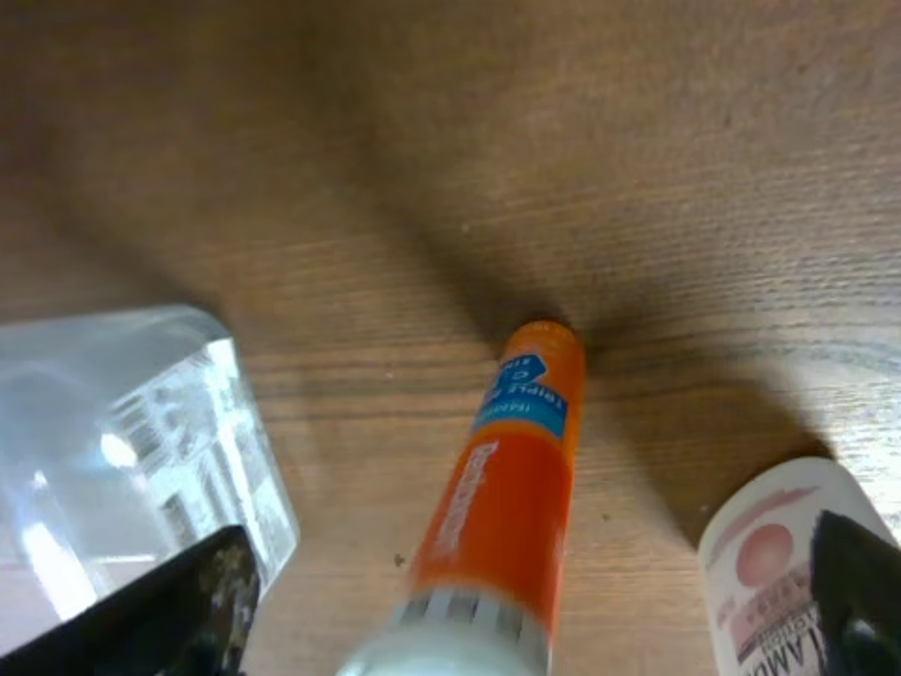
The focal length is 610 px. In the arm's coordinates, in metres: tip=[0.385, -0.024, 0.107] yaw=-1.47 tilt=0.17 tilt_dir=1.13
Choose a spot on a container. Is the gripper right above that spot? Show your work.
Container: at (94, 457)
Spot straight below the gripper: (553, 358)
Error right in the image ≈ -0.112 m
Error up in the image ≈ -0.017 m
Image right, in the arm's axes = (cos(yaw), sin(yaw)) = (cos(-1.47), sin(-1.47)) = (0.101, -0.995)
Image up, in the arm's axes = (-sin(yaw), cos(yaw)) = (0.995, 0.101)
Move = error right × image right + error up × image up = -0.112 × (0.101, -0.995) + (-0.017) × (0.995, 0.101) = (-0.028, 0.110) m
Target = tip + move = (0.385, -0.024) + (-0.028, 0.110) = (0.357, 0.086) m
Distance to move = √((-0.028)² + 0.110²) = 0.114 m
Lined up (within 0.02 m)? 0.114 ≥ 0.02, so no
